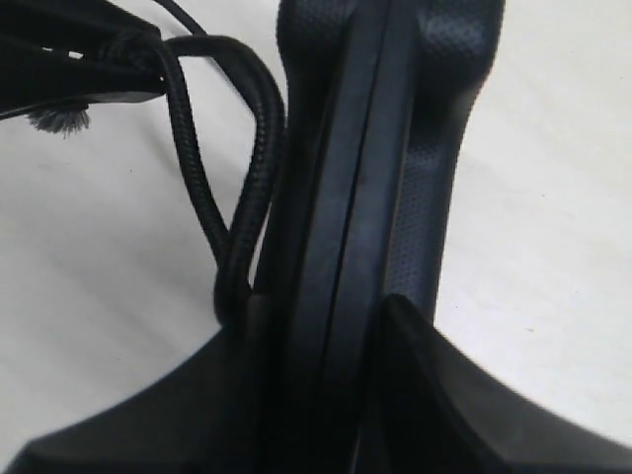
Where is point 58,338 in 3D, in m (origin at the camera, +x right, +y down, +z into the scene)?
(-0.157, 0.075, 0.302)

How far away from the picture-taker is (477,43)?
116mm

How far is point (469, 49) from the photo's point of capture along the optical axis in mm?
116

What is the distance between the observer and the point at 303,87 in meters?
0.130

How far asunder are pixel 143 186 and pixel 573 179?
0.957ft

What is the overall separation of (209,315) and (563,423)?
0.267m

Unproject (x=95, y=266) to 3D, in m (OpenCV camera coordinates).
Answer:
(-0.138, 0.031, 0.309)

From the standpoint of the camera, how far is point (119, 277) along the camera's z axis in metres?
0.309

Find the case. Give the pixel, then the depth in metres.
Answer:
(365,148), 0.106 metres

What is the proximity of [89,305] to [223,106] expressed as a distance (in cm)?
15.4

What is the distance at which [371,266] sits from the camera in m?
0.101

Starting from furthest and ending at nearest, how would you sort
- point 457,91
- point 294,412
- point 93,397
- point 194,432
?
point 93,397, point 457,91, point 294,412, point 194,432

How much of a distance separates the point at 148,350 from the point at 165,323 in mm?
19

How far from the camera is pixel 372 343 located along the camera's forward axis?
0.330ft

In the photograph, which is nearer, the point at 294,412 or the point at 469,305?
the point at 294,412

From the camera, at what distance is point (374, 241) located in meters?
0.102

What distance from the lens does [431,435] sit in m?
0.074

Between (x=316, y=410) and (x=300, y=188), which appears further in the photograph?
(x=300, y=188)
